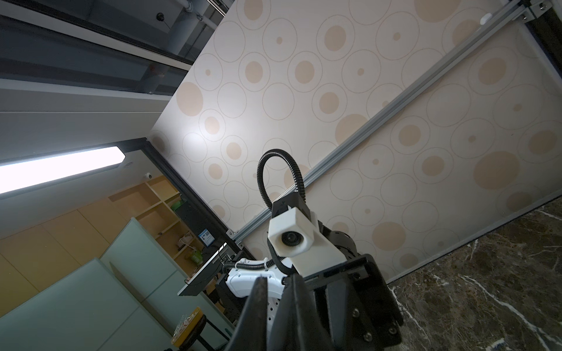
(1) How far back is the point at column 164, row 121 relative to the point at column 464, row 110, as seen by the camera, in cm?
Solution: Roughly 19.3 centimeters.
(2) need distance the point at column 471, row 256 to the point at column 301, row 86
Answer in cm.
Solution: Roughly 64.4 centimeters.
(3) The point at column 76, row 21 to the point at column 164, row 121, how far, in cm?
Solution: Roughly 128.3 centimeters.
